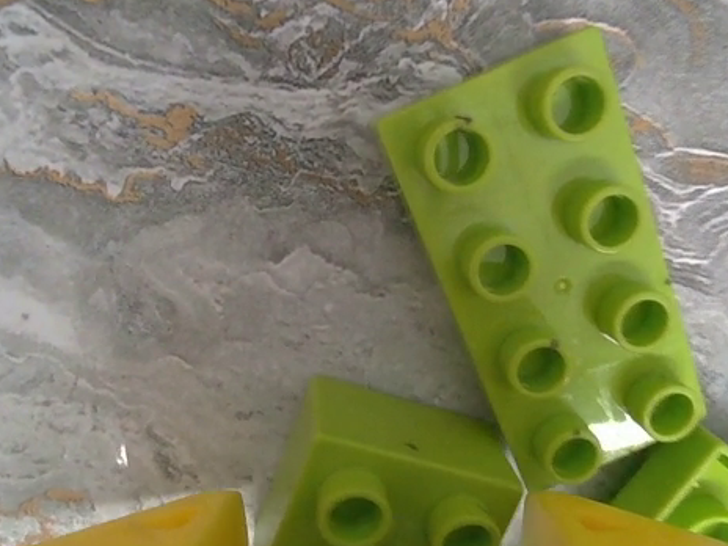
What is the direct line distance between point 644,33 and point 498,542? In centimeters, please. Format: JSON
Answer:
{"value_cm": 7.6}
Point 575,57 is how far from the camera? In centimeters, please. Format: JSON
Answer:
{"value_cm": 8.0}
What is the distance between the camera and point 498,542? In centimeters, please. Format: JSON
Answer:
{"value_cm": 8.5}
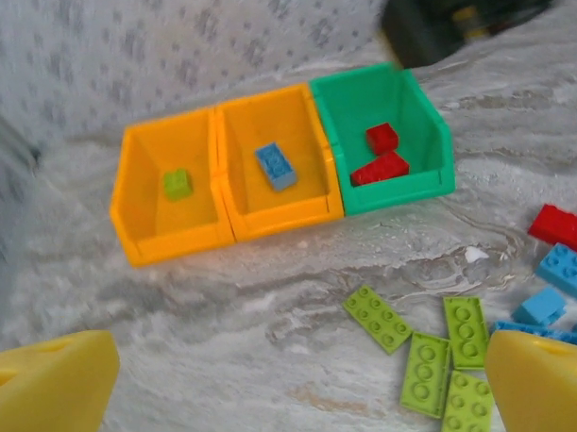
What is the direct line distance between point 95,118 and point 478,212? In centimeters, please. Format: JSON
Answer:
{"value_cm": 60.9}
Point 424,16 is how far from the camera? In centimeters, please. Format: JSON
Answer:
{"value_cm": 22.9}
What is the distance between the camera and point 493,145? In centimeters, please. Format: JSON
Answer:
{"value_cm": 44.9}
